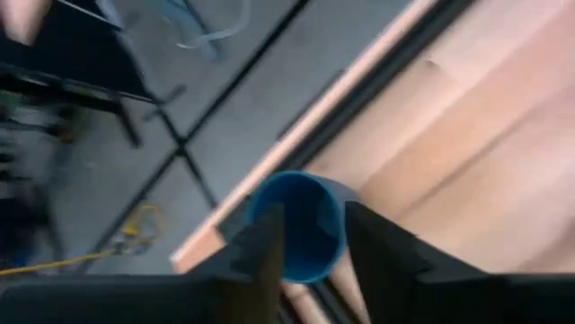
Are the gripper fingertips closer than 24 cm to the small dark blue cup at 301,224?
Yes
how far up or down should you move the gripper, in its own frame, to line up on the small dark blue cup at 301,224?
Down: 9.4 cm
